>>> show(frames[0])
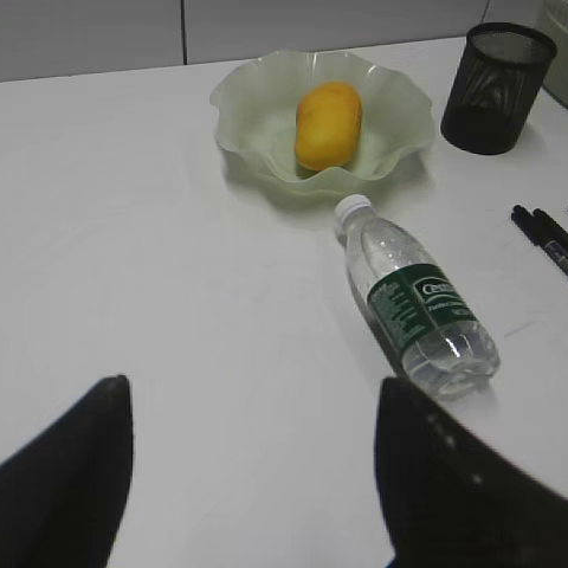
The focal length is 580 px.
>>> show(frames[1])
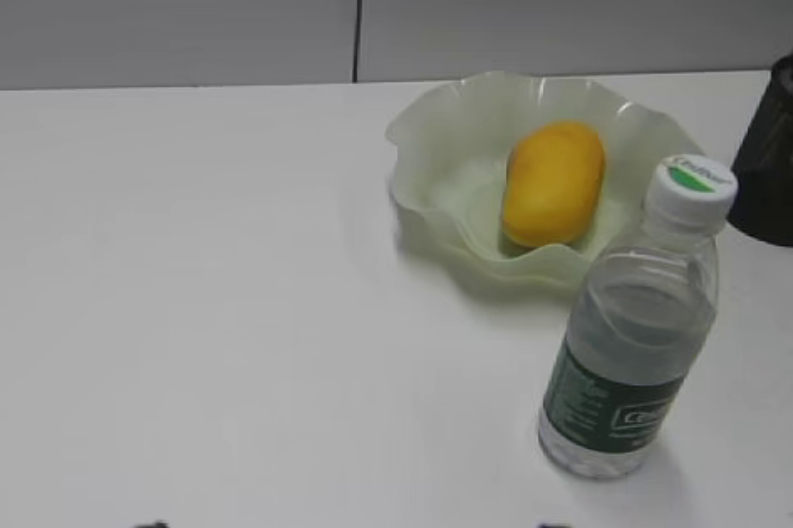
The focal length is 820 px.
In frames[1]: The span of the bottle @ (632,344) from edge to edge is 5.8 centimetres.
